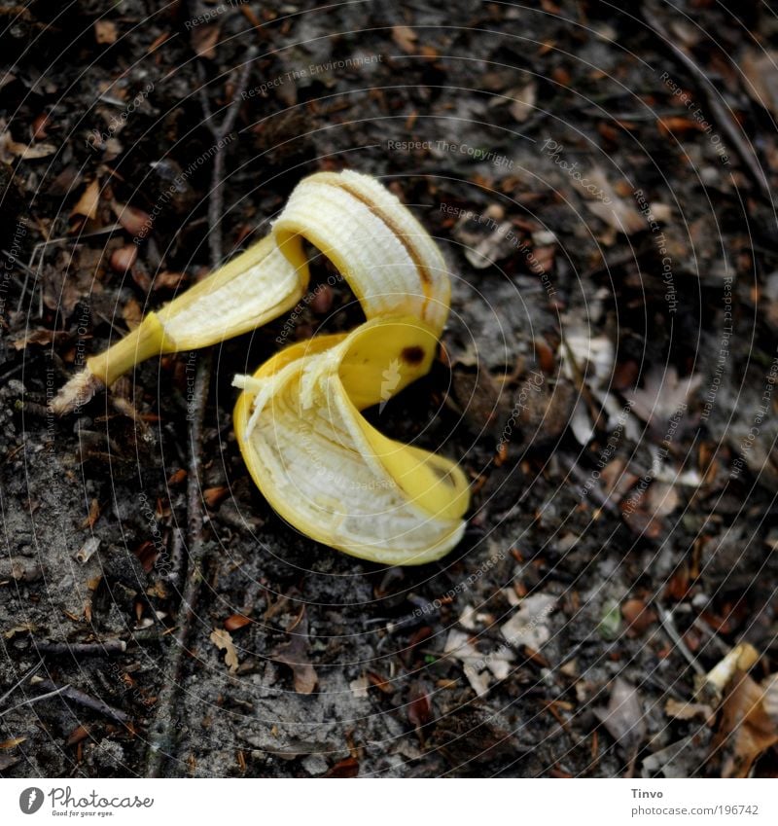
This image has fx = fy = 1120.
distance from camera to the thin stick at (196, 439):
52.3cm
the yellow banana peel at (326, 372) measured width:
17.5cm
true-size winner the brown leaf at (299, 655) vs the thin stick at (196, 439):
The thin stick
